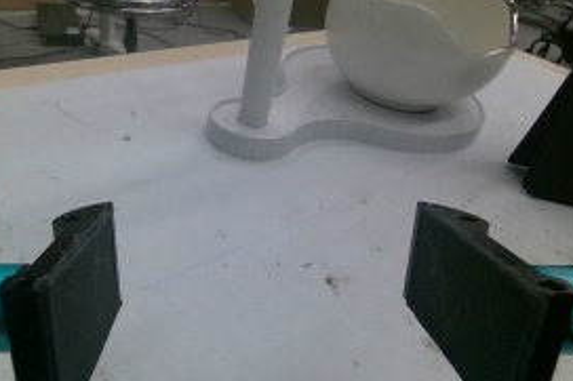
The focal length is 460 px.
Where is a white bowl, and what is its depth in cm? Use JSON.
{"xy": [420, 30], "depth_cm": 28.5}
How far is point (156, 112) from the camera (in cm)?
32.2
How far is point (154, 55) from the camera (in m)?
0.398
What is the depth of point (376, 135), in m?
0.324
